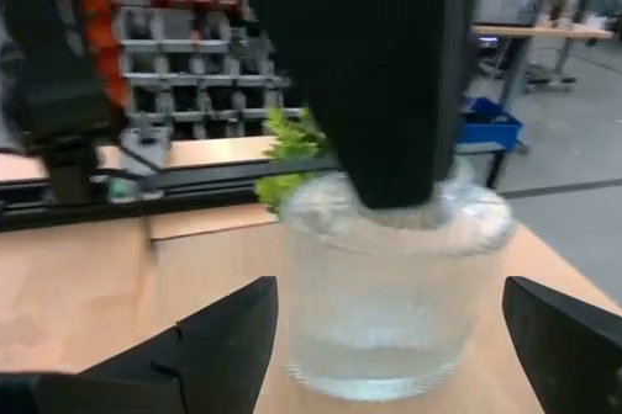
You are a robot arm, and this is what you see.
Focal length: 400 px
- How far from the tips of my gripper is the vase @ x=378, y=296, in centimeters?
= 0.5
